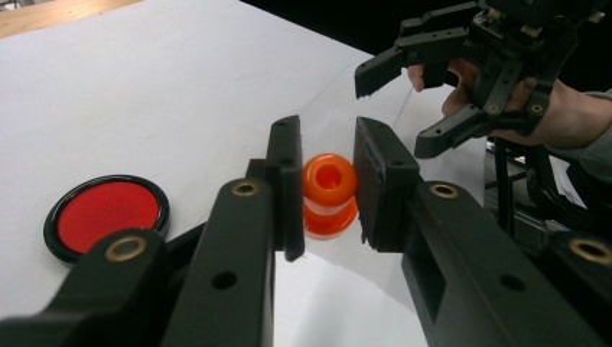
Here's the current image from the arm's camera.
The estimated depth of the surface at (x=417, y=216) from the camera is 7.6 cm.
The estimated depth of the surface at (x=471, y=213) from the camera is 6.8 cm.
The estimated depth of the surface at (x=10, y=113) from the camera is 25.2 cm.
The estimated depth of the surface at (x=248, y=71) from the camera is 37.0 cm.
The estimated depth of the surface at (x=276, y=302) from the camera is 19.3 cm.
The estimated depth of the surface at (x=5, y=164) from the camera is 21.9 cm.
